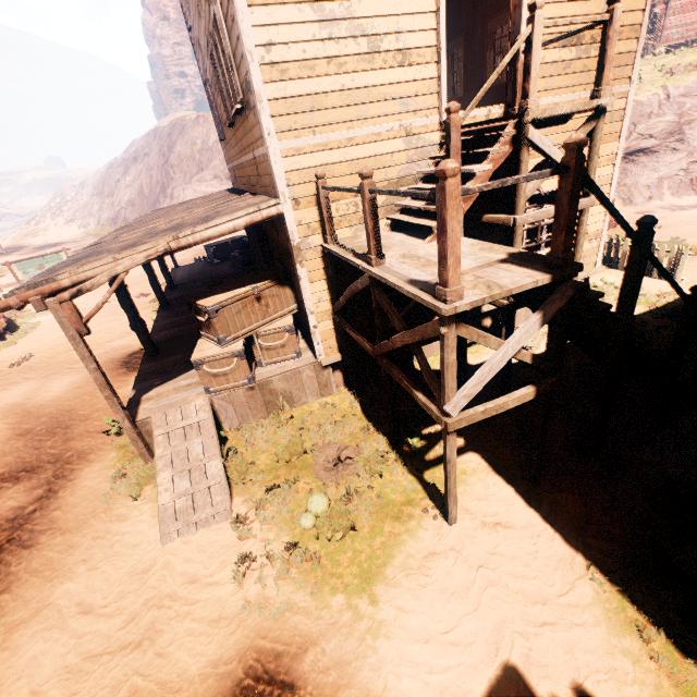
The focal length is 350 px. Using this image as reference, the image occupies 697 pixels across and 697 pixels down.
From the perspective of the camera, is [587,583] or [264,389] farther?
[264,389]

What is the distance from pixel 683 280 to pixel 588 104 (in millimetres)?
8078

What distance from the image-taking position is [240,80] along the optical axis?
6.07 metres

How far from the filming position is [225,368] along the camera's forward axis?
6.79 m

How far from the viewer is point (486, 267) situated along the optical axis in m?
3.93

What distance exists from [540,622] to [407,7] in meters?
8.58

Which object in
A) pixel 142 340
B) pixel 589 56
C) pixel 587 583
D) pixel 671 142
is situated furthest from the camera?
pixel 671 142

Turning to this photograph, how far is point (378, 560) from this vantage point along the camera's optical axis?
4.63 metres

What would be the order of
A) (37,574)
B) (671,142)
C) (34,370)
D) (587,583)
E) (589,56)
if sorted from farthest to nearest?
(671,142), (34,370), (589,56), (37,574), (587,583)

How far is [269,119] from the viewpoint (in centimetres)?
539

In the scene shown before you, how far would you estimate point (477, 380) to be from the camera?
3.75 metres

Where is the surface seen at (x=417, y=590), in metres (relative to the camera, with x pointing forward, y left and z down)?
(4.25, -0.84, 2.95)

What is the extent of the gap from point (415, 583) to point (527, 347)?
20.1 ft

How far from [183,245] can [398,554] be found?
5.65 meters

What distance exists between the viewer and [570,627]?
372cm

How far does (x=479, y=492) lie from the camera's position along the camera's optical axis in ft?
17.3

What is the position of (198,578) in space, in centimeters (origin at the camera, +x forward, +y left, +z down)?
(482, 207, 318)

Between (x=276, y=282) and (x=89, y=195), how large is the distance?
74737mm

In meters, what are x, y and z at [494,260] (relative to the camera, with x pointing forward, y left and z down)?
(4.08, -1.71, -1.03)

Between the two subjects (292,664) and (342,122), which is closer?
(292,664)

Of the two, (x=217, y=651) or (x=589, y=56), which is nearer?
(x=217, y=651)

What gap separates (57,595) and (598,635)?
270 inches

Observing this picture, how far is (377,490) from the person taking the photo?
5.57m
